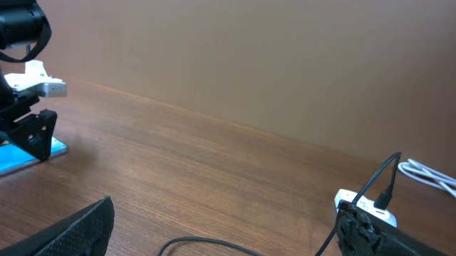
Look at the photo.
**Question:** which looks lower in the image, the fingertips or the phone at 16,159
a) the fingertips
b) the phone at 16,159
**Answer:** a

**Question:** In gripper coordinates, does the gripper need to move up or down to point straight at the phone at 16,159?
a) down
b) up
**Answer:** a

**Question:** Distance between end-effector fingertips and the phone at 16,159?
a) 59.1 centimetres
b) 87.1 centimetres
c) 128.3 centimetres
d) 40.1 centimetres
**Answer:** d

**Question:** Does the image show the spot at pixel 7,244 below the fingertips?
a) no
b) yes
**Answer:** b

